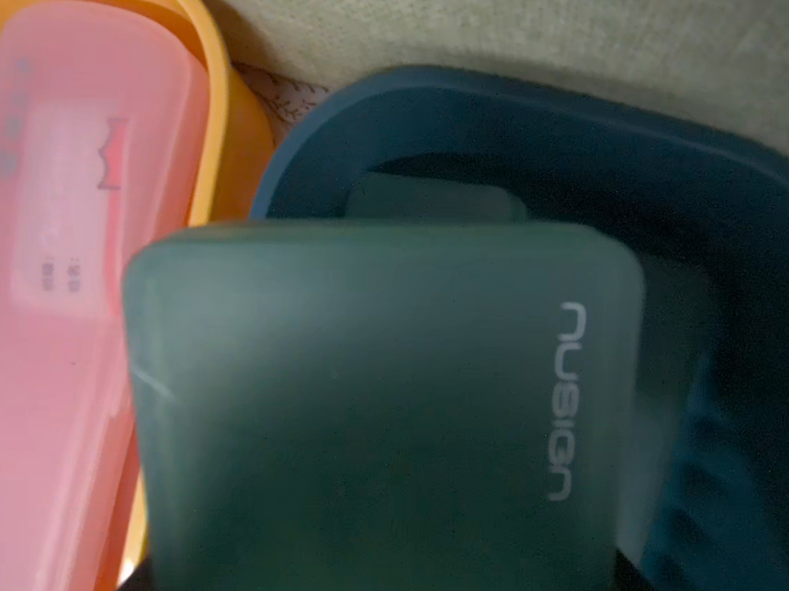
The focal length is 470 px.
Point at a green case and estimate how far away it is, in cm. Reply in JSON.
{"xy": [383, 379], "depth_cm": 7.4}
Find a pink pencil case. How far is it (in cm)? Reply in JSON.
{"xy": [1, 524], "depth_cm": 16.2}
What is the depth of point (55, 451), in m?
0.161
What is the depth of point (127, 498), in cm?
16.3
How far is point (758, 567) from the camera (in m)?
0.123
